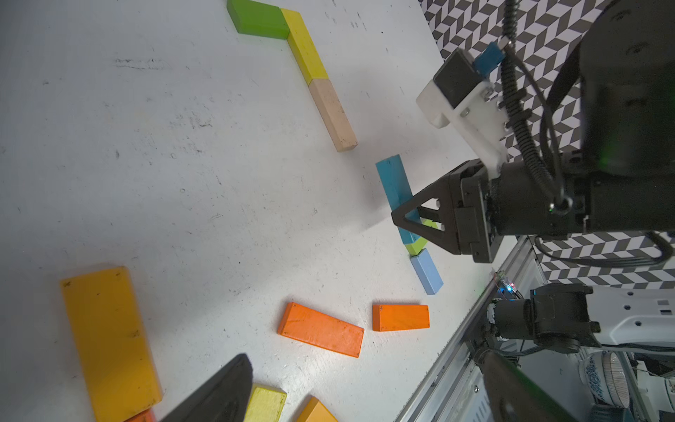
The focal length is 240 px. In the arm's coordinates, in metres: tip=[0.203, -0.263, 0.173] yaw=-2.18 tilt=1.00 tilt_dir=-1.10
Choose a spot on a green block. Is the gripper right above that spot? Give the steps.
Green block: pixel (257, 18)
Spot straight below the gripper: (255, 337)
Offset right in the image ≈ -0.051 m
Offset up in the image ≈ 0.320 m
Image right, in the arm's axes = (cos(yaw), sin(yaw)) = (cos(-2.18), sin(-2.18)) = (-0.572, -0.820)
Image up, in the arm's axes = (-sin(yaw), cos(yaw)) = (0.820, -0.572)
Move = offset right × image right + offset up × image up = -0.051 × (-0.572, -0.820) + 0.320 × (0.820, -0.572) = (0.292, -0.141) m
Target = tip + move = (0.203, -0.263) + (0.292, -0.141) = (0.495, -0.404) m
Distance to move = √(0.292² + (-0.141)²) = 0.324 m
Lined up (within 0.02 m)? 0.324 ≥ 0.02, so no
